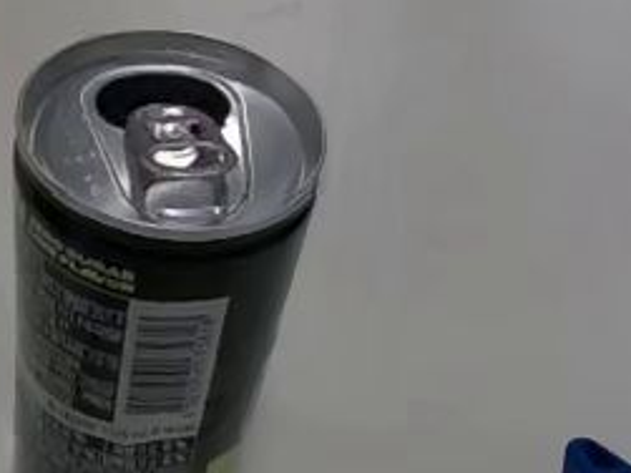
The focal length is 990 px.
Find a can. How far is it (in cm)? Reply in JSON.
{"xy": [157, 225], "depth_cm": 14.8}
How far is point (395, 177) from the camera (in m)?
0.322
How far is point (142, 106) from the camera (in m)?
0.169
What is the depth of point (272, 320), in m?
0.175
